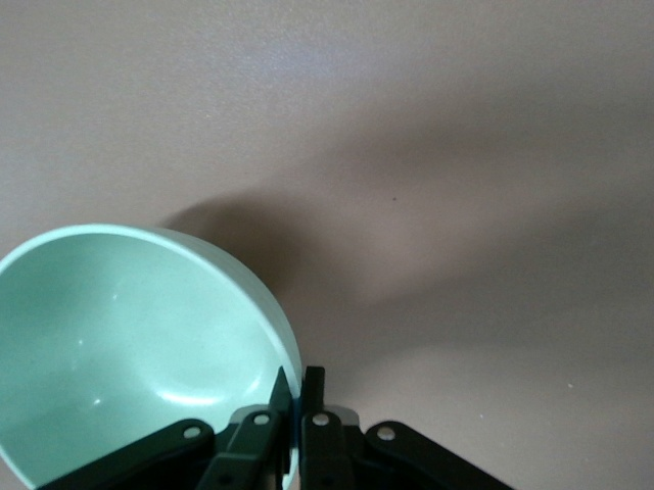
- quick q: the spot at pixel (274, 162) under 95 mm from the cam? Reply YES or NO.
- NO
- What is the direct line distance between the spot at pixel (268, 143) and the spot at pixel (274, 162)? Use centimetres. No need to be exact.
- around 1 cm
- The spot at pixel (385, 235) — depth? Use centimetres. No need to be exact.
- around 19 cm
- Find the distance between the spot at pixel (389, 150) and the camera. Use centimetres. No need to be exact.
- around 17 cm
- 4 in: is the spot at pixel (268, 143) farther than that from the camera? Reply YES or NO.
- YES
